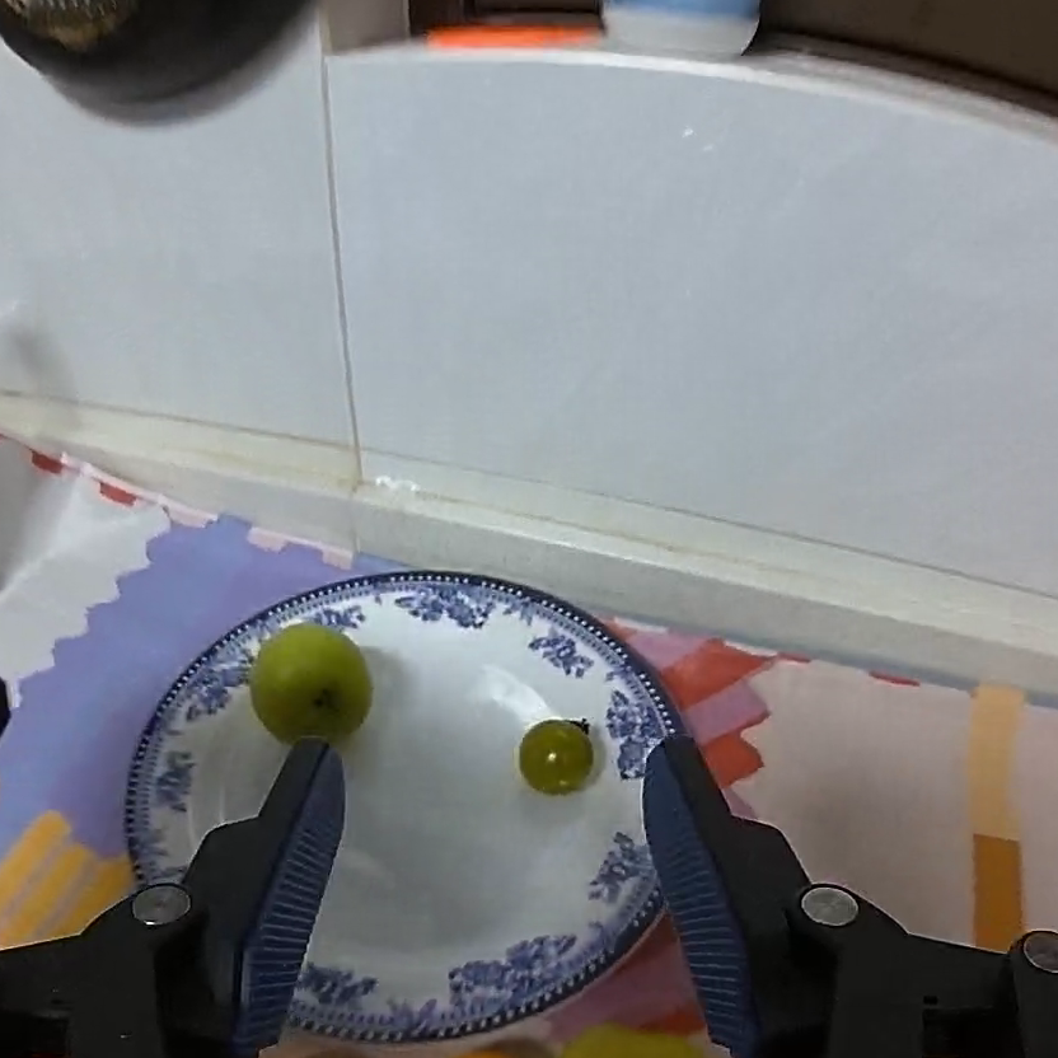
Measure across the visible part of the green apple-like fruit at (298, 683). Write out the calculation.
Physical size ~ 4.9 cm
Edges: (248, 682), (373, 685)
Size in pixels = sqrt((373 - 248)**2 + (685 - 682)**2) = 125 px
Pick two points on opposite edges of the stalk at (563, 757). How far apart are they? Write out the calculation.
Physical size ~ 2.9 cm
Edges: (518, 757), (595, 757)
Size in pixels = 595 - 518 = 77 px
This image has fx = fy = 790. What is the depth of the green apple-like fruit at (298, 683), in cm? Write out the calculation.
Distance = focal length * physical size / size in pixels = 790 * 4.9 / 125 = 31.0 cm
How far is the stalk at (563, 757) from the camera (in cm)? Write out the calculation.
Distance = focal length * physical size / size in pixels = 790 * 2.9 / 77 = 29.8 cm
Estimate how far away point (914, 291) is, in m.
0.241
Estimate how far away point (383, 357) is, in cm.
33.9
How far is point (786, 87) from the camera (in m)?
0.216
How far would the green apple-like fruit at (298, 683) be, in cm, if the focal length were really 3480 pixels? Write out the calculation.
Distance = focal length * physical size / size in pixels = 3480 * 4.9 / 125 = 136.4 cm
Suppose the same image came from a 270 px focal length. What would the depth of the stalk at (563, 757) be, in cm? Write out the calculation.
Distance = focal length * physical size / size in pixels = 270 * 2.9 / 77 = 10.2 cm
